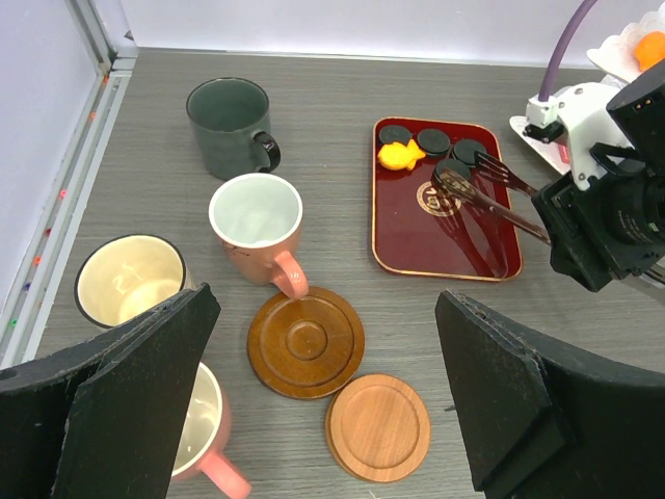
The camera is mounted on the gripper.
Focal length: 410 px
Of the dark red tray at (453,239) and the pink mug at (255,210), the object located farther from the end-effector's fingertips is the dark red tray.
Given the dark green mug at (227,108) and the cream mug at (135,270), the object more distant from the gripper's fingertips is the dark green mug.
